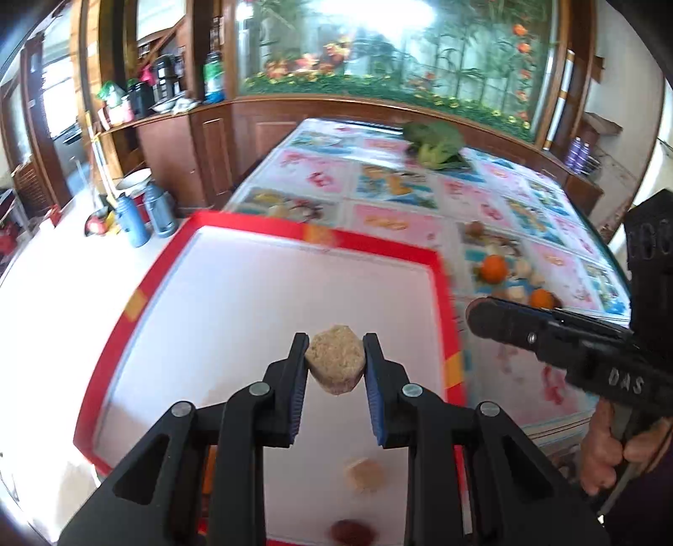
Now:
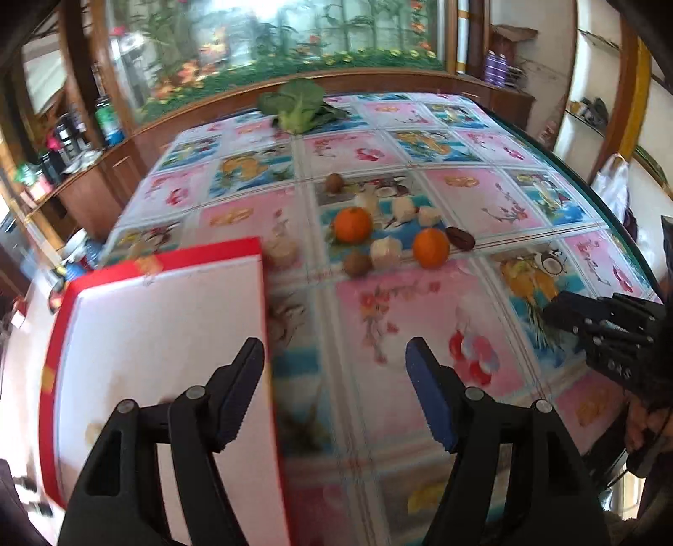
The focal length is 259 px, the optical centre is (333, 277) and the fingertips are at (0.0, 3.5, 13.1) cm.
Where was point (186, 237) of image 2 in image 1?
[342, 222]
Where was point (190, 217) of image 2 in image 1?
[342, 205]
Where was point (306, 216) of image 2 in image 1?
[452, 247]
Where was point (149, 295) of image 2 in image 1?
[313, 262]
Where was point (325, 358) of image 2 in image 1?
[475, 360]
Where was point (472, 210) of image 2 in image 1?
[559, 284]
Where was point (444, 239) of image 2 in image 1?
[551, 300]
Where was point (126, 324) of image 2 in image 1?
[279, 281]
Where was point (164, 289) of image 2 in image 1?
[335, 263]
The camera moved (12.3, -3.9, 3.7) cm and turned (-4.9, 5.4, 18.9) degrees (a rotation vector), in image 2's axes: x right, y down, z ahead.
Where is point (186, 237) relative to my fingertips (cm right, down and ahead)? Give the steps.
Same point in image 1: (342, 222)
Lens distortion: too large to triangulate
Depth by eye ≈ 25.7 cm
Right of the camera ≈ -16.6 cm
Down from the camera ≈ -4.5 cm
From the fingertips = (right, down, depth) - fingertips = (-16.6, -4.5, 25.7) - (0.0, 3.5, 13.1) = (-16.6, -8.0, 12.6) cm
Between the fingers? no
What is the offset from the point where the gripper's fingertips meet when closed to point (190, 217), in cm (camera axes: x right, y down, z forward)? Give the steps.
Same point in image 1: (342, 205)
Lens distortion: too large to triangulate
Depth by eye ≈ 27.9 cm
Right of the camera ≈ -17.7 cm
Down from the camera ≈ -7.4 cm
From the fingertips = (right, down, depth) - fingertips = (-17.7, -7.4, 27.9) - (0.0, 3.5, 13.1) = (-17.7, -10.9, 14.8) cm
Between the fingers? no
